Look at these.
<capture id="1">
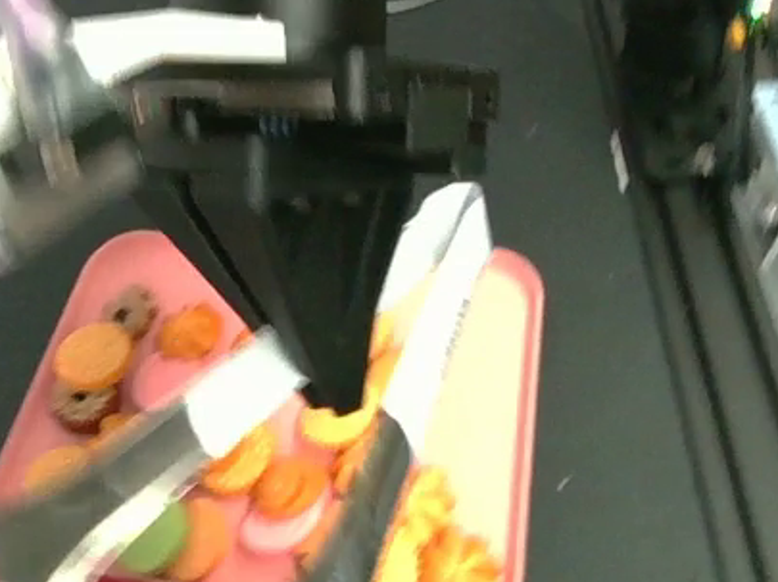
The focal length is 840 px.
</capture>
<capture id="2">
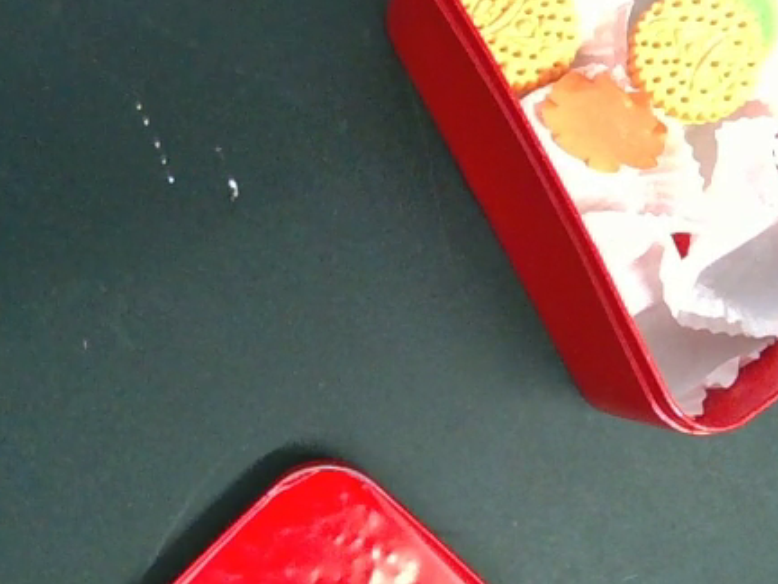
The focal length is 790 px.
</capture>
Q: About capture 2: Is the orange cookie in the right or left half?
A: right
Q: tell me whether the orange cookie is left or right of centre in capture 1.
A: left
